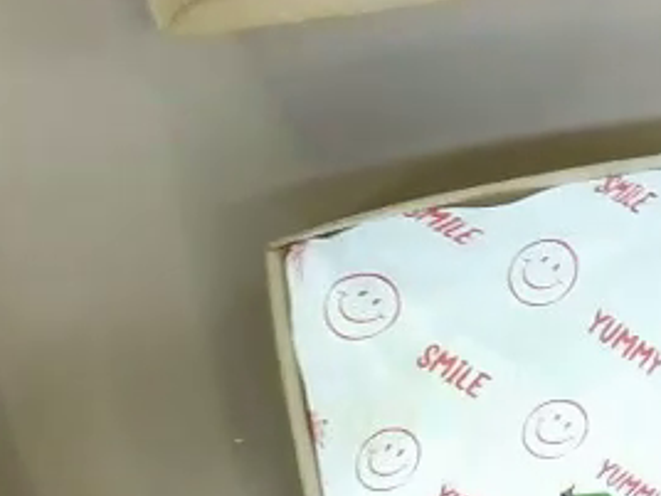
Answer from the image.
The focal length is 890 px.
Query: How much distance separates the camera from the paper-lined box seen at (548, 388)?
1. 0.053 meters
2. 0.465 meters
3. 0.225 meters
4. 0.109 meters
Result: 3
Query: I need to know: is the point at (640, 400) nearer the camera than the point at (292, 361) is?
1. Yes
2. No
Result: 2
Query: What's the z-distance of the point at (531, 122) from the camera?
1. 0.205 meters
2. 0.426 meters
Result: 1
Query: Where along the depth axis is the point at (112, 341), counting from the camera?
1. 0.112 meters
2. 0.415 meters
3. 0.215 meters
Result: 3
Query: What's the camera depth reading for the point at (610, 388)?
1. 0.332 meters
2. 0.226 meters
Result: 2
Query: Estimate the distance between the camera and the point at (536, 87).
1. 0.708 meters
2. 0.379 meters
3. 0.202 meters
Result: 3
